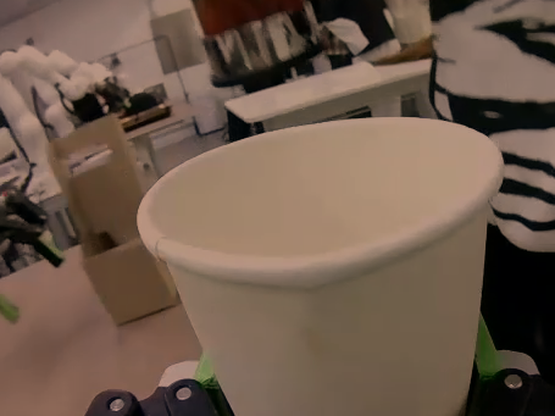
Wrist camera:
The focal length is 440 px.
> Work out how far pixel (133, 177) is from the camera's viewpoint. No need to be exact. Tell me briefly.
0.54 meters or so.
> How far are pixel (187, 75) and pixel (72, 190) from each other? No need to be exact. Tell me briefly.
Best guess: 6.05 meters.
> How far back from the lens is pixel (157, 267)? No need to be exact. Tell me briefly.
Roughly 0.49 meters from the viewpoint.
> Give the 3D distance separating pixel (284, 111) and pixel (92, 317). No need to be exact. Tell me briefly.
Roughly 1.08 meters in a straight line.
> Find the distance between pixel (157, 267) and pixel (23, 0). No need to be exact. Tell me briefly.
approx 6.34 meters
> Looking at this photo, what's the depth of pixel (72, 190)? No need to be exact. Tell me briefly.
0.51 meters, roughly.
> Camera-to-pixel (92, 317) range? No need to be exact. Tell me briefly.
About 0.54 meters.
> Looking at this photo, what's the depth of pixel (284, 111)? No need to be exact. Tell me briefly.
It's about 1.47 meters away.
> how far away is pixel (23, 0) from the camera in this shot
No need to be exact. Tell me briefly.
It's roughly 4.97 meters from the lens.
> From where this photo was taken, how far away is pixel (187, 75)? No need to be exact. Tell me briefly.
Pixel (187, 75) sits about 6.16 meters away.
